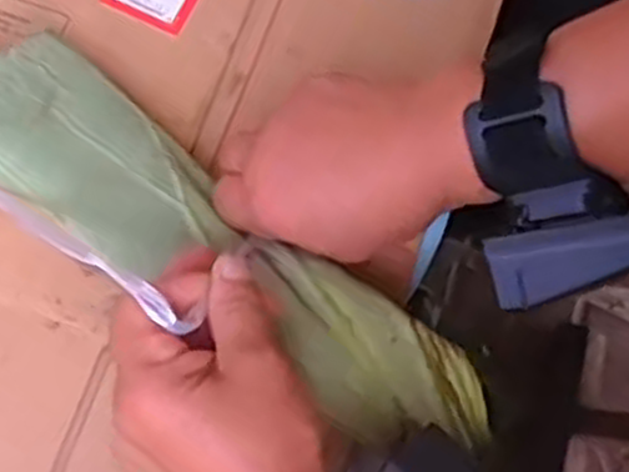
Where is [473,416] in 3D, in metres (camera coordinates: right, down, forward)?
(0.065, 0.074, 0.396)

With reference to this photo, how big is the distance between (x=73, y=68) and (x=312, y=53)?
0.133 m

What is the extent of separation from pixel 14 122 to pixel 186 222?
0.094 meters

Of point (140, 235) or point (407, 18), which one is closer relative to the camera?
point (140, 235)

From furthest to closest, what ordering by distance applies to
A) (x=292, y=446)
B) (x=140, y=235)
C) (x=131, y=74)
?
1. (x=131, y=74)
2. (x=140, y=235)
3. (x=292, y=446)

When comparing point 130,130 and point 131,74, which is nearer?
point 130,130

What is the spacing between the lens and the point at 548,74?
0.343m

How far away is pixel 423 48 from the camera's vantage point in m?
0.516

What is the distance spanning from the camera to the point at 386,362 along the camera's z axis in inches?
15.82

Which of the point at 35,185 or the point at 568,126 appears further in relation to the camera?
the point at 35,185

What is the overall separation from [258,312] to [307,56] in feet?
0.659

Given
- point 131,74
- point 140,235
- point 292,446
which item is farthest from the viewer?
point 131,74

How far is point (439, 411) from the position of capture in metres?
0.396

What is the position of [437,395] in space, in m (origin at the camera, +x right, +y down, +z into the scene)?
(0.050, 0.066, 0.398)

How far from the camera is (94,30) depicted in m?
0.504

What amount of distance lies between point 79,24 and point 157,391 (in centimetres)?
25.4

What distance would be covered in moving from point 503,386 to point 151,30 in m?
0.368

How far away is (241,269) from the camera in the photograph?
0.370 meters

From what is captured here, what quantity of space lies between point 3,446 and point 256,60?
239mm

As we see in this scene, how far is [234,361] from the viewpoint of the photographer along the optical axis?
34.0 centimetres

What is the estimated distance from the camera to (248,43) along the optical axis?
0.510 m

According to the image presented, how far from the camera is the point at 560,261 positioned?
0.362 m

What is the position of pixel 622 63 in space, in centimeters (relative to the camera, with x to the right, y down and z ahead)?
(10.3, -5.8, 33.0)
